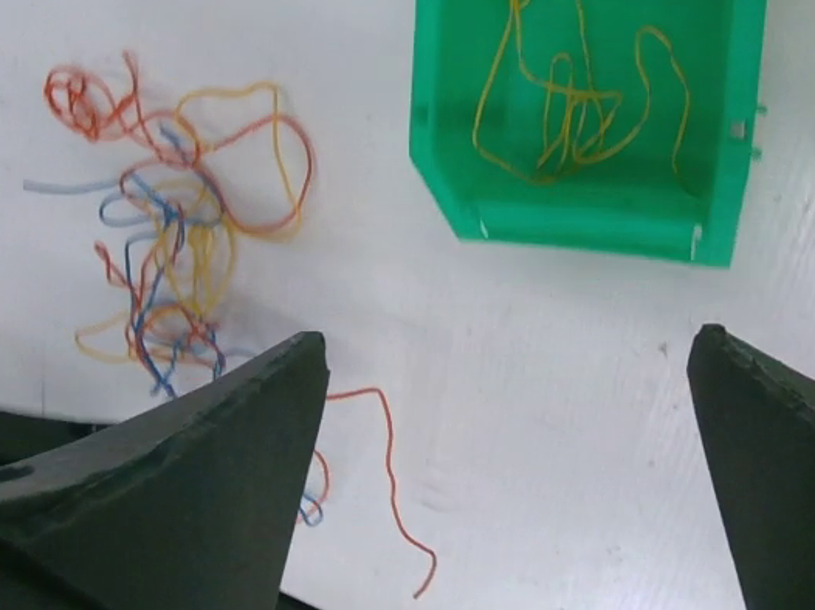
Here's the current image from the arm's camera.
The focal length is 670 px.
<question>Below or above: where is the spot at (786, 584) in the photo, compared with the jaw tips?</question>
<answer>below</answer>
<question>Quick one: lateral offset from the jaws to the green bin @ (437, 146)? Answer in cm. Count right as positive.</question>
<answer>-2.4</answer>
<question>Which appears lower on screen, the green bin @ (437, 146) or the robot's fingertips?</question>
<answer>the robot's fingertips</answer>
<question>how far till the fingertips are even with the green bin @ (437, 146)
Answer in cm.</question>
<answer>11.0</answer>
